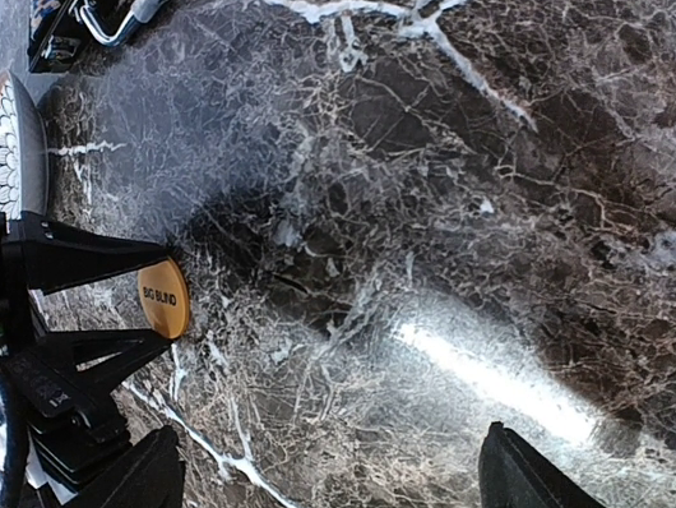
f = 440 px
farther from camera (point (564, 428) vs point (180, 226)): point (180, 226)
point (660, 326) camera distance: 3.7 inches
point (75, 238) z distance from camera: 7.4 inches
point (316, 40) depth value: 5.6 inches
